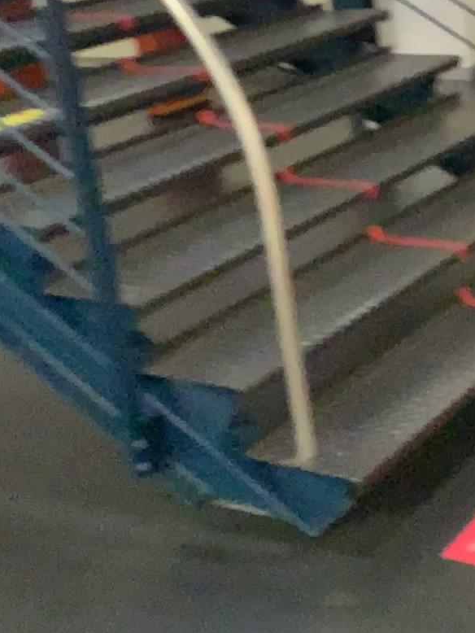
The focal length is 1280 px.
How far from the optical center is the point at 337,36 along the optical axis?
459 centimetres

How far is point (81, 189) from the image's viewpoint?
298 cm

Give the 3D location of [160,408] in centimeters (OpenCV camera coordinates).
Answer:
(-18, 22, 313)

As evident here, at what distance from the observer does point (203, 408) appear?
306 centimetres

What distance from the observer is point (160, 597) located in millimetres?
2828

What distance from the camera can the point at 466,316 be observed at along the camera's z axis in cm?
357

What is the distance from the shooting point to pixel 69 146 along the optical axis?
9.77 ft

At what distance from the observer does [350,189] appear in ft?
12.9

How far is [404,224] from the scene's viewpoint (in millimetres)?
3918

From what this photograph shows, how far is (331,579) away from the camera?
9.11 feet

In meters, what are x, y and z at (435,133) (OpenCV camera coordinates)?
(0.69, -0.64, 4.41)
